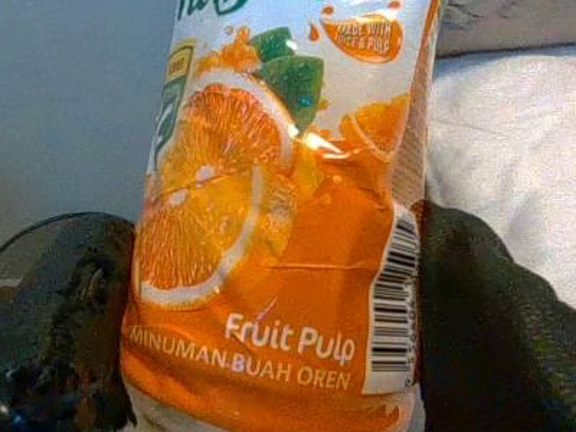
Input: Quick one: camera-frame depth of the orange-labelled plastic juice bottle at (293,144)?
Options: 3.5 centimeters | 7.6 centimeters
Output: 7.6 centimeters
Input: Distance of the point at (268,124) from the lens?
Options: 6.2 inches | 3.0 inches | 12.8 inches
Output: 3.0 inches
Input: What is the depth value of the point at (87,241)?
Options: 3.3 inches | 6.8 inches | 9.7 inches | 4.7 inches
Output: 3.3 inches
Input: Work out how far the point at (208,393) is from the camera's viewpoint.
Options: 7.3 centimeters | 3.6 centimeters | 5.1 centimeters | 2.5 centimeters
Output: 7.3 centimeters
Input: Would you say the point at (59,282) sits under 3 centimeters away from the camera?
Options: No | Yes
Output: No
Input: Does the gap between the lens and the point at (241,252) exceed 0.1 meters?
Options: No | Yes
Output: No
